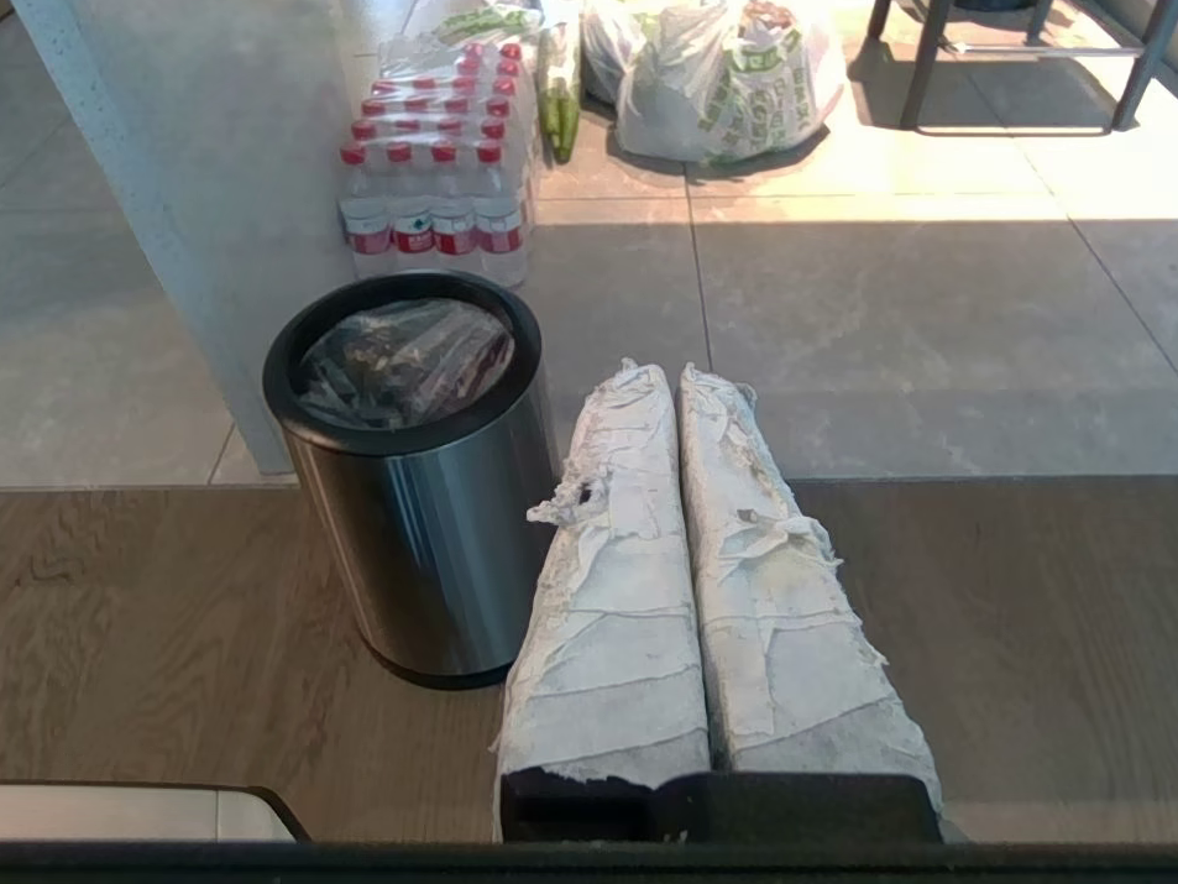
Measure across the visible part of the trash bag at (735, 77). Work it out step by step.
Physical size ≈ 37.9 cm
Edge pixels: (623, 77), (843, 77)
Size in pixels = 843 - 623 = 220 px
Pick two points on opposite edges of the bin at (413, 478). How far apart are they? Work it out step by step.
Physical size ≈ 38.6 cm
Edge pixels: (392, 275), (436, 688)
Size in pixels = sqrt((436 - 392)^2 + (688 - 275)^2) = 415 px
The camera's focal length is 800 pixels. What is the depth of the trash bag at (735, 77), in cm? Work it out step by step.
Distance = focal length * physical size / size in pixels = 800 * 37.9 / 220 = 137.8 cm
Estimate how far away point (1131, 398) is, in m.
1.013
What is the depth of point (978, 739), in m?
0.727
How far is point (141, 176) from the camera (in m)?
0.656
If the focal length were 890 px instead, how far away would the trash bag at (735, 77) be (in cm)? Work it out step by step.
Distance = focal length * physical size / size in pixels = 890 * 37.9 / 220 = 153.3 cm
